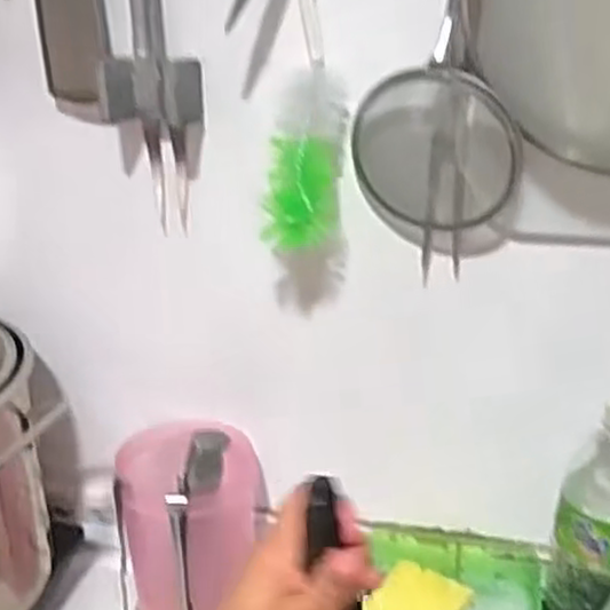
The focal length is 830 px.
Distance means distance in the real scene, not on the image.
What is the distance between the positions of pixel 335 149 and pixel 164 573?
0.376 meters

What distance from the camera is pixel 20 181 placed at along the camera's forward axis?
2.349 feet

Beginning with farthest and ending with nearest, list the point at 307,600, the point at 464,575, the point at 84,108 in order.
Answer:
1. the point at 464,575
2. the point at 84,108
3. the point at 307,600

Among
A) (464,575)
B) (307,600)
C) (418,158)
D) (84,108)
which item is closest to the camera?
(307,600)

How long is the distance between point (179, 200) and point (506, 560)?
41.9 centimetres

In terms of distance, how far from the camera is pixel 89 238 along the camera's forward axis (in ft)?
2.390

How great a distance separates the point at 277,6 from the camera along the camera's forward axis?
608 millimetres

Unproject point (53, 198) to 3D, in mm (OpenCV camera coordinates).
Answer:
(-213, -89, 717)

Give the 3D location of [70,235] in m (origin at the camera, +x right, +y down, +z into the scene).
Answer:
(-0.203, -0.059, 0.731)

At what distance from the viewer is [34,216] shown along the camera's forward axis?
2.396 ft

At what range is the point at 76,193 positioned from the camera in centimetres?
70.7

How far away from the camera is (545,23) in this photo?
53.5 cm

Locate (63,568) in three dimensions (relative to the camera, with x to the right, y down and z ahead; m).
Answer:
(-0.234, 0.255, 0.791)

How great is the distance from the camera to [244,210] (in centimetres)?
66.3

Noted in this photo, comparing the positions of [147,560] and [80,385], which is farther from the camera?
[80,385]

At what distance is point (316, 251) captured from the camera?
2.183 ft

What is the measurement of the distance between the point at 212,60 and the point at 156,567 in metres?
0.410

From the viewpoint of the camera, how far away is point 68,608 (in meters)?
0.769

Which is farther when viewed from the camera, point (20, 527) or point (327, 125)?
point (20, 527)

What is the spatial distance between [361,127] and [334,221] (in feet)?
0.282

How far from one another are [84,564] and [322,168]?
468 millimetres

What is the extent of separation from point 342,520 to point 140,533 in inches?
13.25
